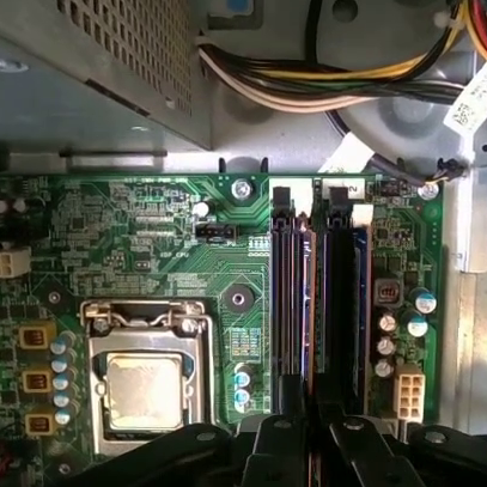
Prompt: Let's figure out how wide the square silver processor socket at (144, 382) is. I need it in cm.
Response: 3.1 cm

Prompt: How far away does the square silver processor socket at (144, 382) sit from the point where this was shot in cm?
Response: 19.0 cm

